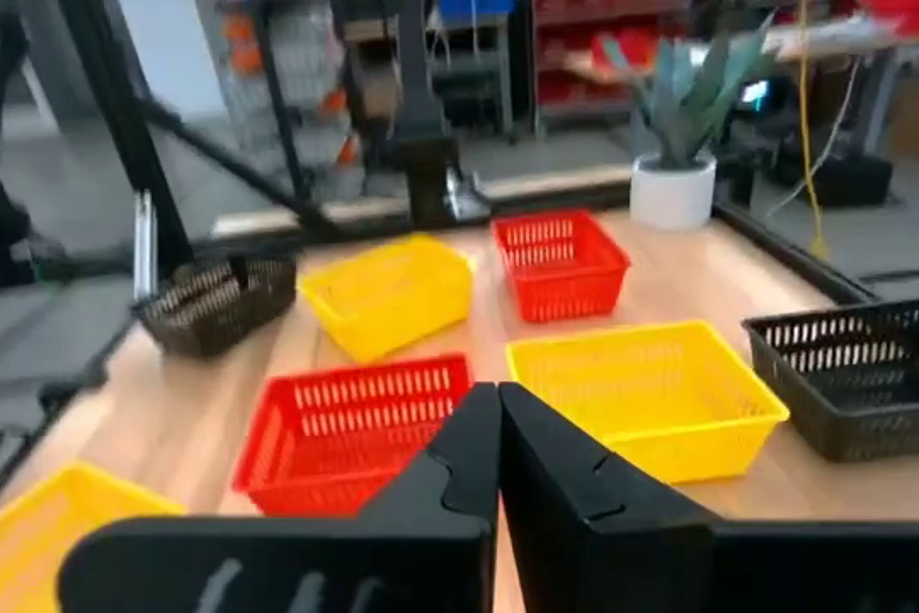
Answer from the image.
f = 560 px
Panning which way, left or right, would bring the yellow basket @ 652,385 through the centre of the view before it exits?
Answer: right
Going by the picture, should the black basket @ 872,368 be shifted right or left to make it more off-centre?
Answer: right
